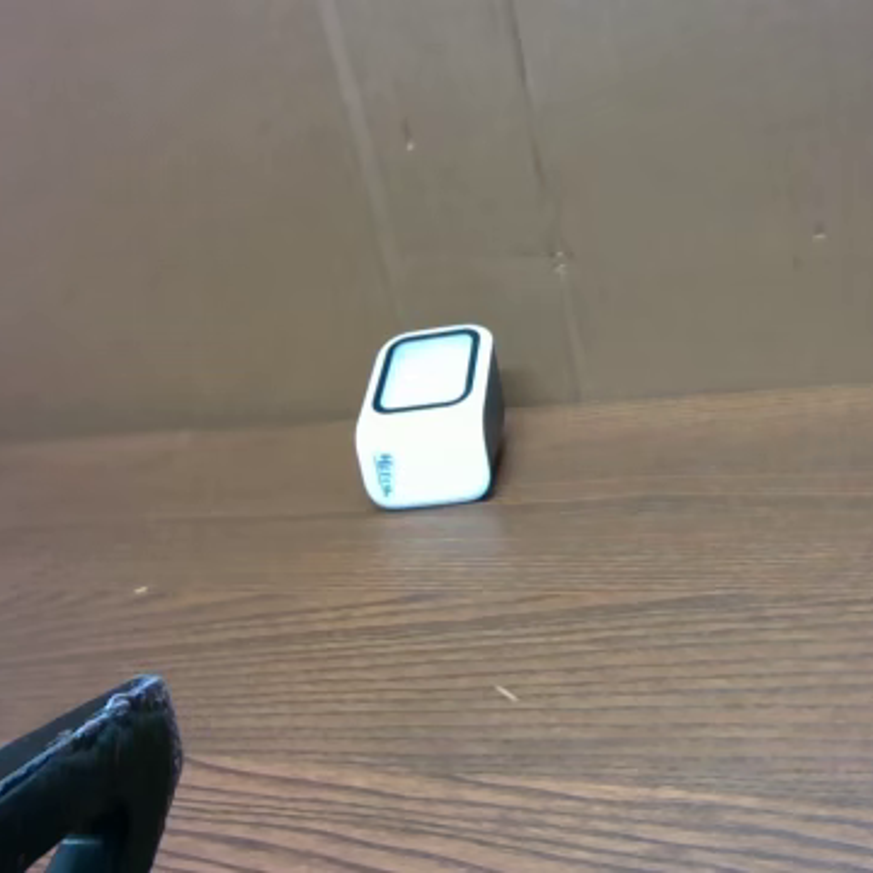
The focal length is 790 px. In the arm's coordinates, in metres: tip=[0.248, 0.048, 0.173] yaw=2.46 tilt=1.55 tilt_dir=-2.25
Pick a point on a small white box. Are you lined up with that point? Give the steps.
Small white box: pixel (432, 413)
Going straight down, the gripper lands: below the image
Offset right in the image ~ -0.107 m
Offset up in the image ~ 0.410 m
Image right, in the arm's axes = (cos(yaw), sin(yaw)) = (cos(2.46), sin(2.46)) = (-0.777, 0.630)
Image up, in the arm's axes = (-sin(yaw), cos(yaw)) = (-0.630, -0.777)
Move = offset right * image right + offset up * image up = -0.107 * (-0.777, 0.630) + 0.410 * (-0.630, -0.777) = (-0.175, -0.386) m
Target = tip + move = (0.248, 0.048) + (-0.175, -0.386) = (0.073, -0.338) m
Length of the move = sqrt((-0.175)**2 + (-0.386)**2) = 0.424 m
Lined up (within 0.02 m)? 0.424 >= 0.02, so no
